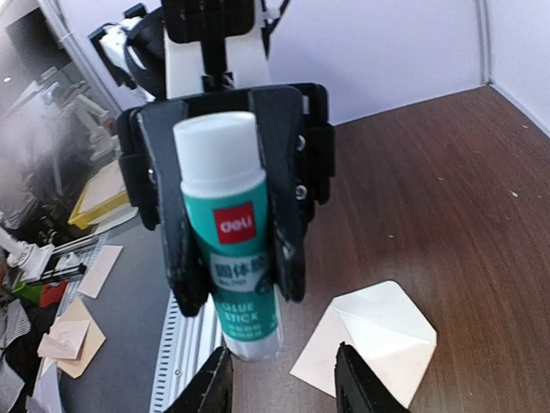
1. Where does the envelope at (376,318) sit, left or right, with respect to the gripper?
Right, I think.
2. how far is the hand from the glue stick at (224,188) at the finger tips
About 69 millimeters.
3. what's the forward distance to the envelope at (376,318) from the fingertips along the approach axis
The envelope at (376,318) is 204 millimeters ahead.
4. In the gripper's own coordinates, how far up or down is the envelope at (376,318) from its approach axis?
Go 196 millimeters down.
